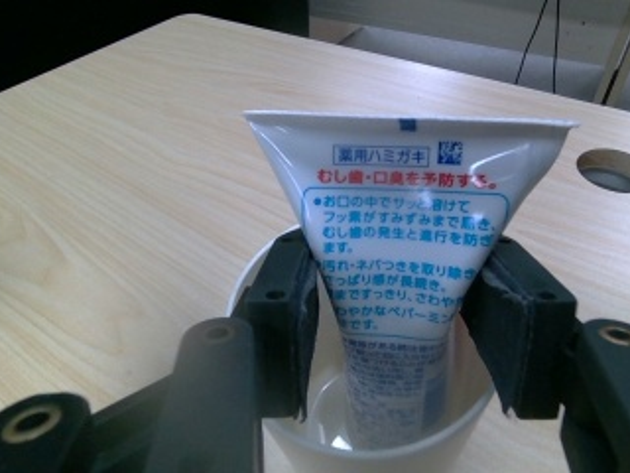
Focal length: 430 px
(1) I'm trying to figure out if point [189, 83] or point [97, 316] is closer to the camera. Which?
Solution: Pretty sure it's point [97, 316].
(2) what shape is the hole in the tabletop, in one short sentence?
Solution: The hole is round.
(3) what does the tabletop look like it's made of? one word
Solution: wood
(4) distance from camera to the white toothpaste tube at pixel [406, 267]?
Solution: 8.3 centimeters.
(5) Is the gap between the camera and point [503, 440] smaller than 26 centimeters? (Y/N)
Solution: Y.
(6) how far between the white toothpaste tube at pixel [406, 267] and point [422, 207]
Solution: That's roughly 1.2 centimeters.
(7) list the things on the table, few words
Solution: toothpaste tube, cup
